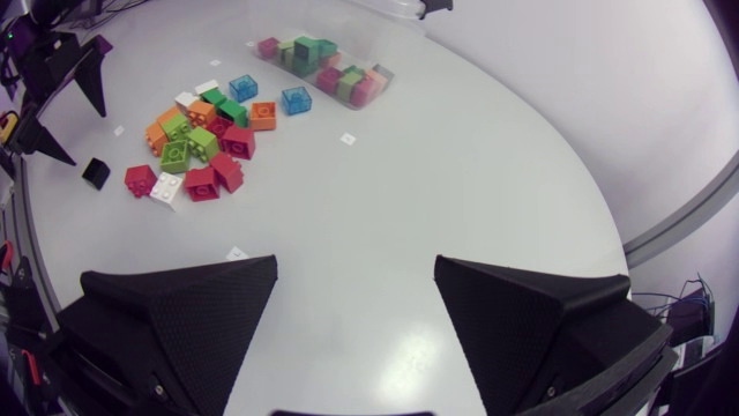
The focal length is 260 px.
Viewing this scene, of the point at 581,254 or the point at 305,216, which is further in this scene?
the point at 581,254

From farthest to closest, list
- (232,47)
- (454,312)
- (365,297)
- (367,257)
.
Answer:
(232,47) > (367,257) > (365,297) > (454,312)

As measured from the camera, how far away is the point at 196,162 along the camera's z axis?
26.4 centimetres

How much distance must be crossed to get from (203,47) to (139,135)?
0.23m

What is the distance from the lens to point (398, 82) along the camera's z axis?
1.393 ft

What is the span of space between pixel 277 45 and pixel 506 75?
0.55m

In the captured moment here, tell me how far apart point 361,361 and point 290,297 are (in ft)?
0.29

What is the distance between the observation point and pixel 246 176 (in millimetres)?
272

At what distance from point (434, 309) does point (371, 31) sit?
0.990 feet

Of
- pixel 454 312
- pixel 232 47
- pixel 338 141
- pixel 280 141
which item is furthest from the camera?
pixel 232 47

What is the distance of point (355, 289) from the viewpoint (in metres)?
0.24

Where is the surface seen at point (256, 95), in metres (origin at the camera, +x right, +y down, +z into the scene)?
(-0.144, -0.141, 0.334)

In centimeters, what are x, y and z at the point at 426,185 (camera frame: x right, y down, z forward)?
(8.5, -1.2, 32.2)

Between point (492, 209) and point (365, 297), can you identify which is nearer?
point (365, 297)

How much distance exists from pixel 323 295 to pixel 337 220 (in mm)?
80

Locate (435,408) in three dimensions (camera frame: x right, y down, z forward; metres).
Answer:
(0.077, 0.213, 0.189)

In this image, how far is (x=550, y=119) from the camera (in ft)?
1.80

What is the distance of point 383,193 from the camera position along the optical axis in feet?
0.99

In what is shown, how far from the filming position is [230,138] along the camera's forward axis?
0.26m

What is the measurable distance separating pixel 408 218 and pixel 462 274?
20.3 cm

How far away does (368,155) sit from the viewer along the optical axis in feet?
1.07

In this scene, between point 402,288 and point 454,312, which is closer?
point 454,312

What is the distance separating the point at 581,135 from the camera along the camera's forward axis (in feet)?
1.67
